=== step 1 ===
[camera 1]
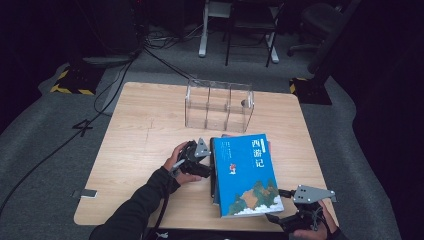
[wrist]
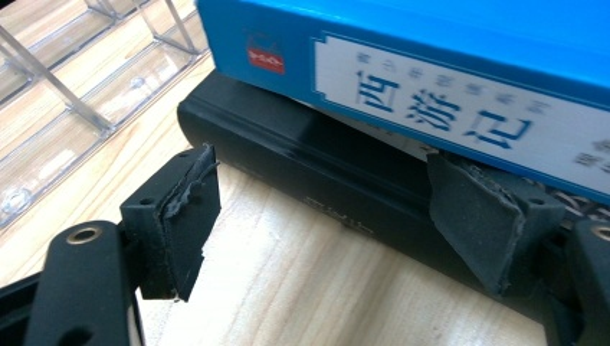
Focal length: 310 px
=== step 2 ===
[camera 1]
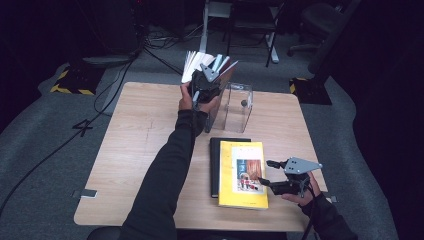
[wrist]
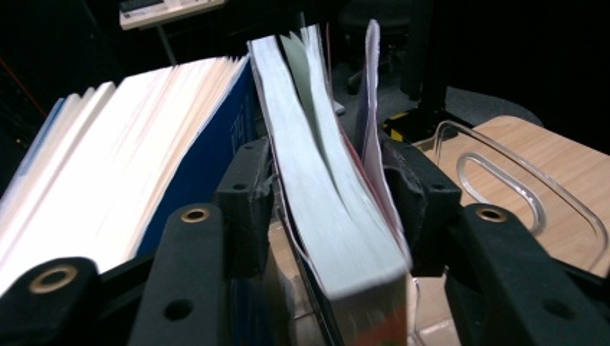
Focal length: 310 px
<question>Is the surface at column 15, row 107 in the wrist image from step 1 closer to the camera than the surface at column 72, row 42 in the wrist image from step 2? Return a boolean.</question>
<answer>True</answer>
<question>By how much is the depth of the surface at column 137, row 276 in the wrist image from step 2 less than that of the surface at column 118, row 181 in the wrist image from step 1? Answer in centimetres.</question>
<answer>11.1</answer>
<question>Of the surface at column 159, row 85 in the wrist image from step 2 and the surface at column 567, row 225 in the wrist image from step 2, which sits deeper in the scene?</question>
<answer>surface at column 567, row 225 in the wrist image from step 2</answer>
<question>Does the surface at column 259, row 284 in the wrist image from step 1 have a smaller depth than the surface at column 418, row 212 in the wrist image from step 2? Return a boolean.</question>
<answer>False</answer>
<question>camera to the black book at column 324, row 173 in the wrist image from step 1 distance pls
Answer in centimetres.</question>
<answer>12.6</answer>
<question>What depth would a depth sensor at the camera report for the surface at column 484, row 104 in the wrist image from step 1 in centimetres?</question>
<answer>6.6</answer>
